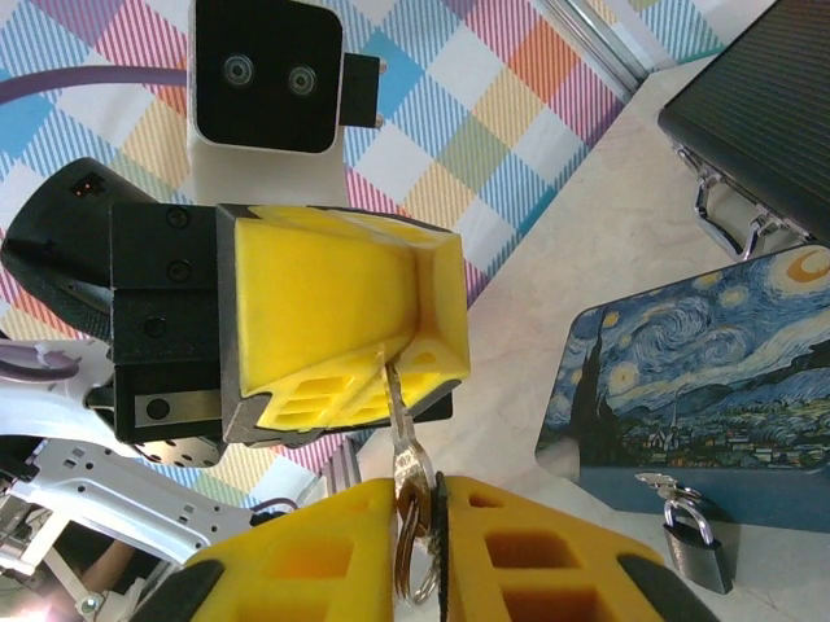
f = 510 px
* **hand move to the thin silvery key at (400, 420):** 0.3cm left / 1.5cm up / 0.6cm forward.
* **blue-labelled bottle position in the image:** Not in frame.
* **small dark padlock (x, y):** (694, 546)
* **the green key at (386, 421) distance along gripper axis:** No green key in this image.
